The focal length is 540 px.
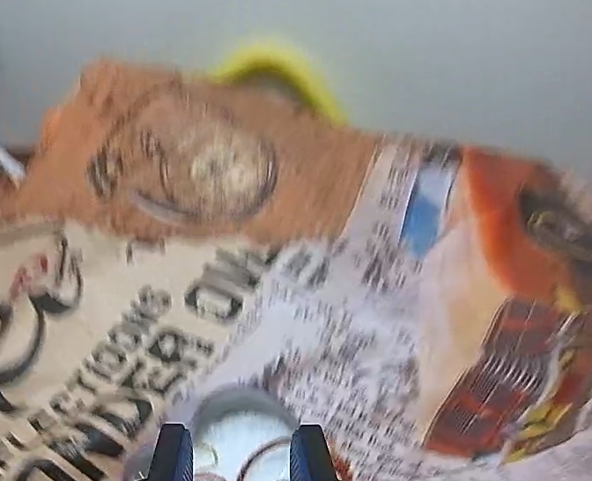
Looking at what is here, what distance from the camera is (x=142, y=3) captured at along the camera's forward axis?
1341 mm

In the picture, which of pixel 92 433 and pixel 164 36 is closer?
pixel 92 433

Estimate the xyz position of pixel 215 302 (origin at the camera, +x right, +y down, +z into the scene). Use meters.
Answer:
(-0.057, 0.043, 0.379)

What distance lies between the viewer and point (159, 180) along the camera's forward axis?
575 millimetres

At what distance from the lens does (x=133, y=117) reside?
2.077ft

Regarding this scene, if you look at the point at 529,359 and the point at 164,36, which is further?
the point at 164,36

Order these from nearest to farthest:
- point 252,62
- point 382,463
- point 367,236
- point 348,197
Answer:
point 382,463 → point 367,236 → point 348,197 → point 252,62

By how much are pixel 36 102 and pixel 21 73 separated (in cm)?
10.9

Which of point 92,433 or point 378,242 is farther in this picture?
point 378,242

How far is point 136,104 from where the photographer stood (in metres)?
0.646

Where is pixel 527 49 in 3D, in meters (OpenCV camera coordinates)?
(0.586, -0.489, 1.227)

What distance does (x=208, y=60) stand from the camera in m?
1.406

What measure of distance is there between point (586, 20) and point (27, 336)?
4.527ft

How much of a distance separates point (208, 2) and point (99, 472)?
1.297 m

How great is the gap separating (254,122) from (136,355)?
0.418 meters

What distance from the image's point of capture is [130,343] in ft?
1.142

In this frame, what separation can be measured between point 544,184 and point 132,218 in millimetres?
516

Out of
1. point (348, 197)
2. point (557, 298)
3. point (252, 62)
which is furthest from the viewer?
point (252, 62)

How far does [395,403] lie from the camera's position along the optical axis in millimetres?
332

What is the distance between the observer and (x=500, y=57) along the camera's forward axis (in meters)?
1.255

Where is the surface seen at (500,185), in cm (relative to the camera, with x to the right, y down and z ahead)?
(26.2, -7.5, 66.2)

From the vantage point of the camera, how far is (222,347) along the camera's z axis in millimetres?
349

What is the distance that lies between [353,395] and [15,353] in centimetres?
22.1
